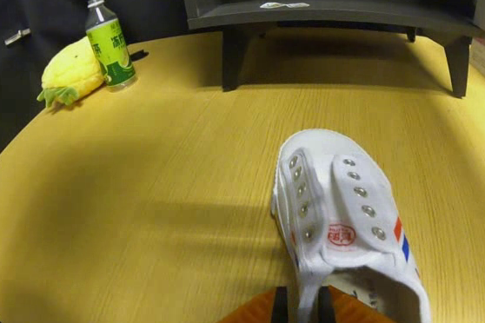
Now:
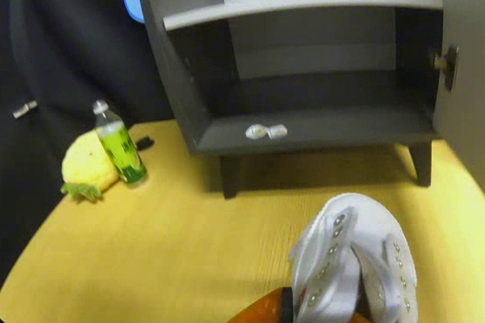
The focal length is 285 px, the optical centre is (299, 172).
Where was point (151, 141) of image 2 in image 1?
[146, 53]
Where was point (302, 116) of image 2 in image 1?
[326, 0]
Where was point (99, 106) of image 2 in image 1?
[95, 1]
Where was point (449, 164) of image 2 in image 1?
[481, 84]
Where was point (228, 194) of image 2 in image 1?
[227, 87]
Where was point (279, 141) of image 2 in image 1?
[299, 9]
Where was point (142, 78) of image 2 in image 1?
out of view
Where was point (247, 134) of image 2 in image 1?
[261, 6]
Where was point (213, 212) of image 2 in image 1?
[206, 105]
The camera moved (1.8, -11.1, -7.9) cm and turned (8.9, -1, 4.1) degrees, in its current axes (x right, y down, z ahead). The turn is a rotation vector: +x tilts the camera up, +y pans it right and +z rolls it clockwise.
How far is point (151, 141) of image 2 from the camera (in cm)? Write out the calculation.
Same point in image 1: (146, 53)
Lens distortion: too large to triangulate
Estimated depth ≈ 66.9 cm
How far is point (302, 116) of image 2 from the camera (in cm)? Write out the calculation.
Same point in image 1: (326, 0)
Lens distortion: too large to triangulate
Estimated depth ≈ 41.7 cm
